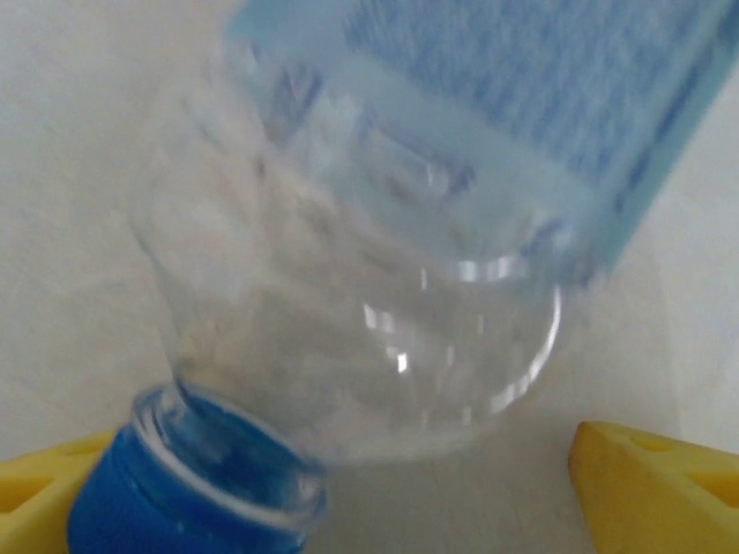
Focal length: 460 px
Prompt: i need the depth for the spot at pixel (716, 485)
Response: 70 mm

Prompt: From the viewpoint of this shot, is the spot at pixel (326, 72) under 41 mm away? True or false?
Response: False

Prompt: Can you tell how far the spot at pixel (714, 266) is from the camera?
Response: 95 mm

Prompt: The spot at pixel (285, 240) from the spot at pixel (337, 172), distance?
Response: 18 mm

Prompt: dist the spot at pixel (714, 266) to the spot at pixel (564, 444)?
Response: 50 mm

